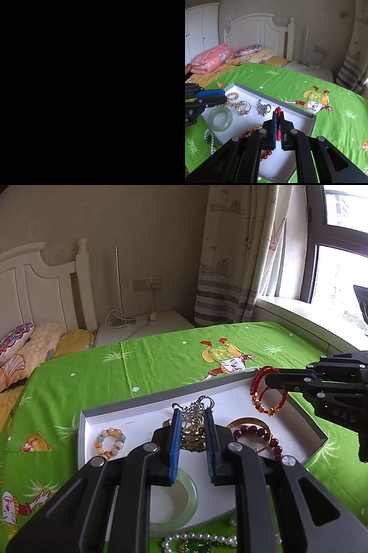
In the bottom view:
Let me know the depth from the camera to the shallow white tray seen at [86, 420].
around 0.208 m
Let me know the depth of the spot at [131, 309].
around 1.035 m
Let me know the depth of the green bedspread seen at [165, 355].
around 0.378 m
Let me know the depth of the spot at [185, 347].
around 0.405 m
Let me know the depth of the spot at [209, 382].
around 0.260 m
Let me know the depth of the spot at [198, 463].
around 0.181 m
